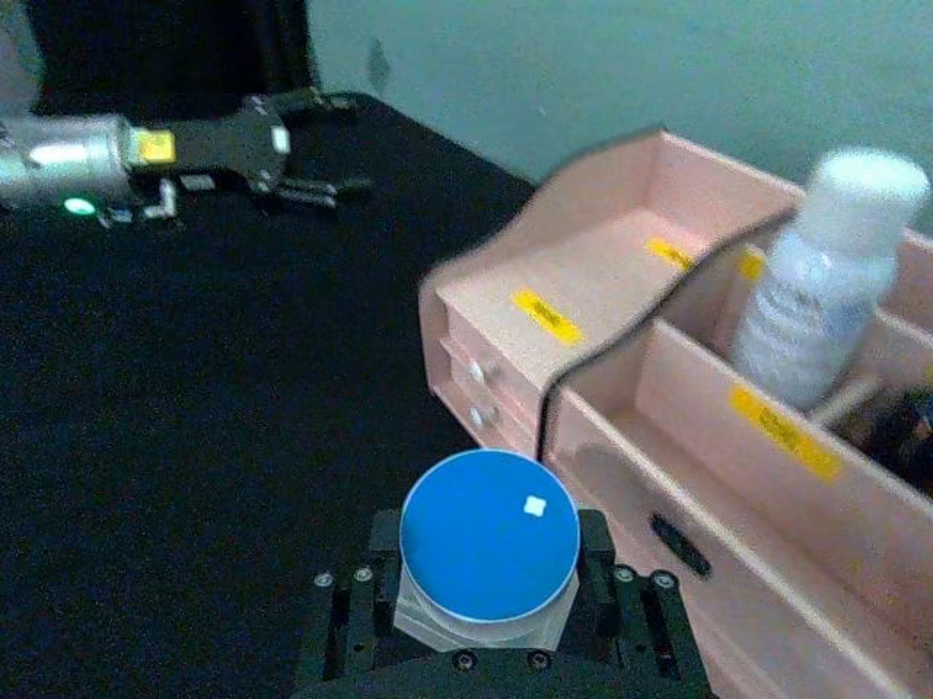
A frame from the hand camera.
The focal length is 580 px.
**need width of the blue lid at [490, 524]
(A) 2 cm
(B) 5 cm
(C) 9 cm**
B

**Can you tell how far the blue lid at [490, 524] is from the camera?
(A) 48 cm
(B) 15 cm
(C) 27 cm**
B

